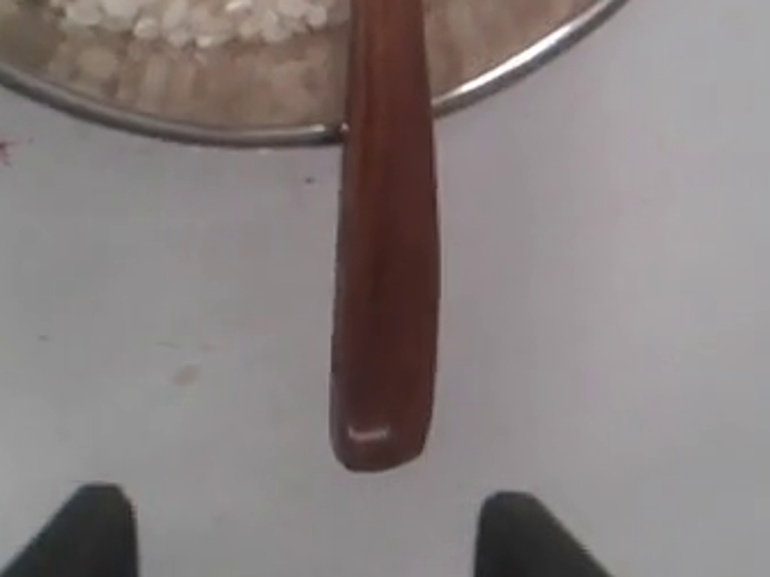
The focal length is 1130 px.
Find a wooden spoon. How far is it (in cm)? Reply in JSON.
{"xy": [387, 302], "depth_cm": 16.0}
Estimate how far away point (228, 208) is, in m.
0.232
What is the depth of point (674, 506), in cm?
32.5
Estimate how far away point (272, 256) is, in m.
0.241
